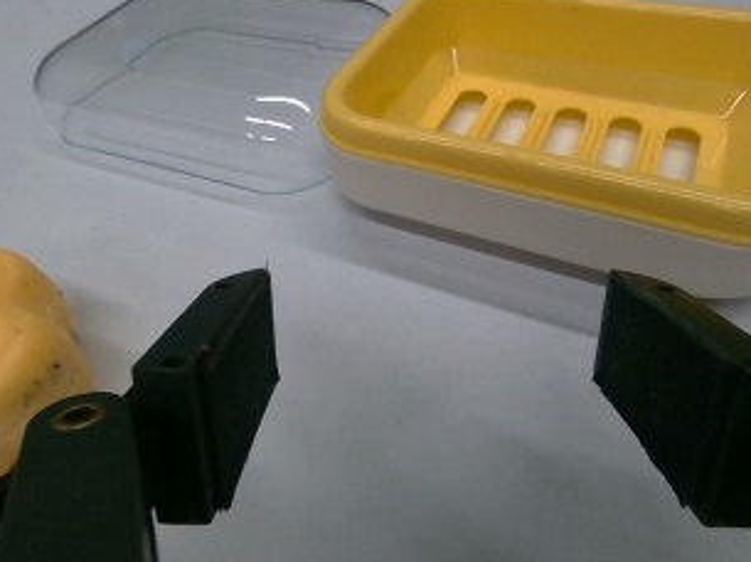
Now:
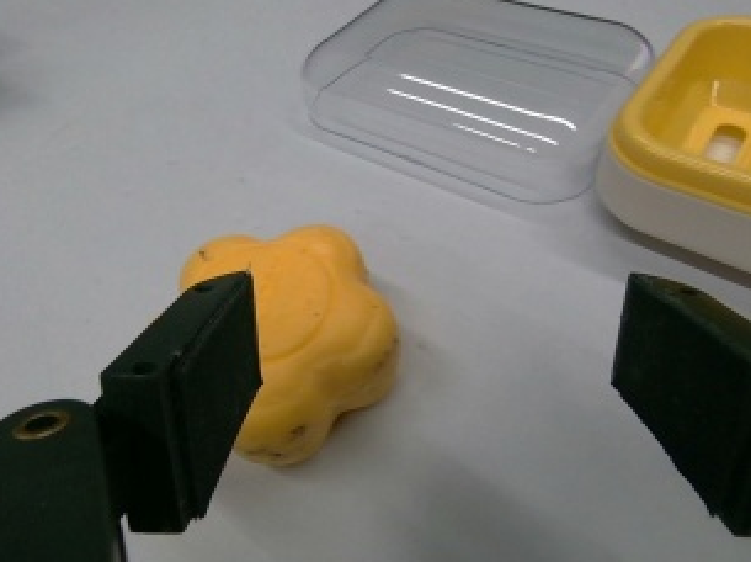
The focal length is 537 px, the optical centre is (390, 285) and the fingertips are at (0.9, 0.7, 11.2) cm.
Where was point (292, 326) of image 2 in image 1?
out of view
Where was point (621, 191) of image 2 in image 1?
[338, 169]
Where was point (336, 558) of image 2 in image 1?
out of view
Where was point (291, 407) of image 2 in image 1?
out of view
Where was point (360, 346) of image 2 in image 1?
out of view
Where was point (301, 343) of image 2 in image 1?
out of view
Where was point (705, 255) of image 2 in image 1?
[442, 226]
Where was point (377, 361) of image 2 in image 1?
[24, 393]
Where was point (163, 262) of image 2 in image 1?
out of view
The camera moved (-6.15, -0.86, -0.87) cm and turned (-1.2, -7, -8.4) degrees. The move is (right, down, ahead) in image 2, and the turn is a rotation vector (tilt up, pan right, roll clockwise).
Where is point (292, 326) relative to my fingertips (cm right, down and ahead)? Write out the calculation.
In image 1: out of view, so can't triangulate
Depth ≈ 12.6 cm
Right of the camera = (x - centre x) * depth / focal length = (292 - 390) * 12.6 / 537 = -2.3 cm
Down from the camera = (y - centre y) * depth / focal length = (326 - 285) * 12.6 / 537 = 1.0 cm
Offset = (right, down, depth) - fingertips = (-2.3, 1.0, 12.6) - (0.9, 0.7, 11.2) = (-3.2, 0.3, 1.4) cm
Between the fingers? maybe
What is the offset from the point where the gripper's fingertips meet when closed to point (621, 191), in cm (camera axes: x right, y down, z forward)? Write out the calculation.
In image 1: (338, 169)
Lens distortion: small
Without the rotation = (338, 169) rotated by (1.2, 7, 8.4) degrees = (422, 156)
Disparity in x = 422 - 621 = -199 px
Pixels from centre = 422 - 390 = 32 px
Depth = (focal length * move right - pixels from centre * move ahead) / disparity = (537 * (-6.15) - 32 * (-0.87)) / (-199) = (-3302.55 - (-27.84)) / (-199) = -3274.71 / (-199) = 16.5 cm
Right of the camera = (x - centre x) * depth / focal length = (621 - 390) * 16.5 / 537 = 7.1 cm
Down from the camera = (y - centre y) * depth / focal length = (191 - 285) * 16.5 / 537 = -2.9 cm
Offset = (right, down, depth) - fingertips = (7.1, -2.9, 16.5) - (0.9, 0.7, 11.2) = (6.2, -3.6, 5.3) cm
Between the fingers? no
